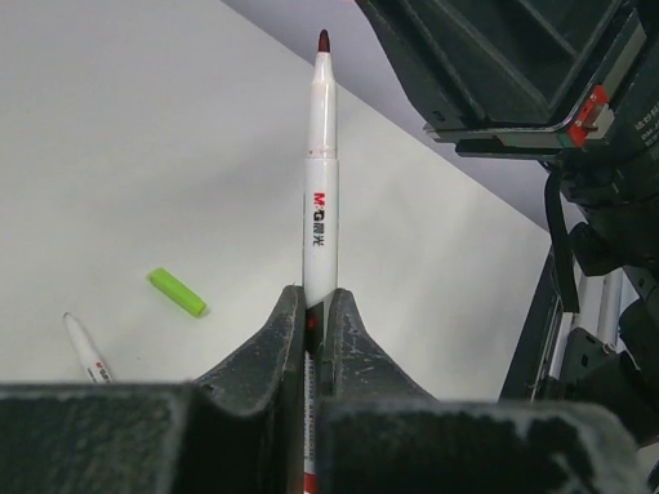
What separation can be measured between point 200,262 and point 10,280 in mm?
118

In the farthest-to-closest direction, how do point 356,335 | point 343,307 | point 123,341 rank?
point 123,341 > point 343,307 > point 356,335

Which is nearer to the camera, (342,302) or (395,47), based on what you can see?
(342,302)

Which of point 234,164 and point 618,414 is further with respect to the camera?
point 234,164

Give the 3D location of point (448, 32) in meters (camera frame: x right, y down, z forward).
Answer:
(0.034, -0.061, 0.143)

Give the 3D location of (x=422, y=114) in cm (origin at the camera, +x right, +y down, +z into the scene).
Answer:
(3.5, -5.0, 18.8)

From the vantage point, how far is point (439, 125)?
0.618ft

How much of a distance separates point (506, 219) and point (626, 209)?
15.71 inches

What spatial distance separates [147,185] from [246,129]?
14.1 cm

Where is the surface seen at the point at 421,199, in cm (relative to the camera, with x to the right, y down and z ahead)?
(10.1, -5.3, 55.3)

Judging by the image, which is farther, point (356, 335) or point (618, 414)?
point (618, 414)

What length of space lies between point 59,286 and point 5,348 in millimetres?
49

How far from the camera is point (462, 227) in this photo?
54.7cm

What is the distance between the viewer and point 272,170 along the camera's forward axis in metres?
0.482

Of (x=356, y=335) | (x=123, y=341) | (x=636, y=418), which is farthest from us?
(x=636, y=418)

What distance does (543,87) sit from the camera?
0.498 feet

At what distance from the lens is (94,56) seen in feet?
1.615

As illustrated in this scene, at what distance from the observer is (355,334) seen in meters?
0.110

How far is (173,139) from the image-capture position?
45.4 cm

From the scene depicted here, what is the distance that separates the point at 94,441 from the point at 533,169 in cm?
65.3

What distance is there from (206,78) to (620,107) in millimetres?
471

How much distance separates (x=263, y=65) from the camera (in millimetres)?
618

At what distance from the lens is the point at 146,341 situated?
1.030ft
